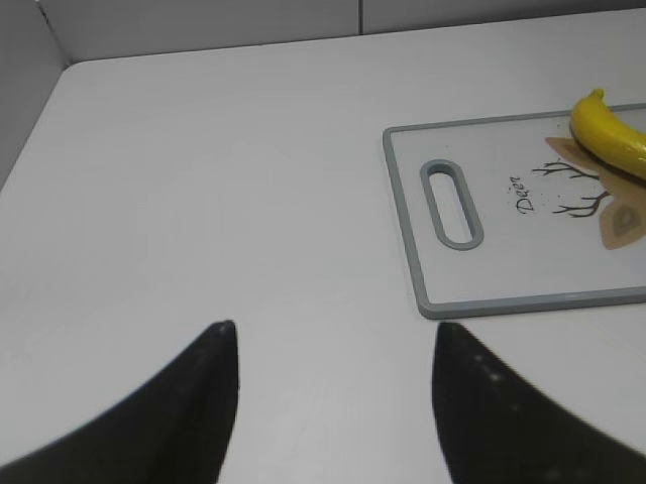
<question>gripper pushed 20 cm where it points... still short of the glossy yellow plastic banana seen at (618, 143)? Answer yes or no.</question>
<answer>Yes</answer>
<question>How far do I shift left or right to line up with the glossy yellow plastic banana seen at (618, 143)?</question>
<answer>Right: 25.4 cm</answer>
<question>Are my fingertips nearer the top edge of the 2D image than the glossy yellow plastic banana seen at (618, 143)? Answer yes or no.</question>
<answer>No</answer>
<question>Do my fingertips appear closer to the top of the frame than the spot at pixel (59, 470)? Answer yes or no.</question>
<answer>Yes</answer>
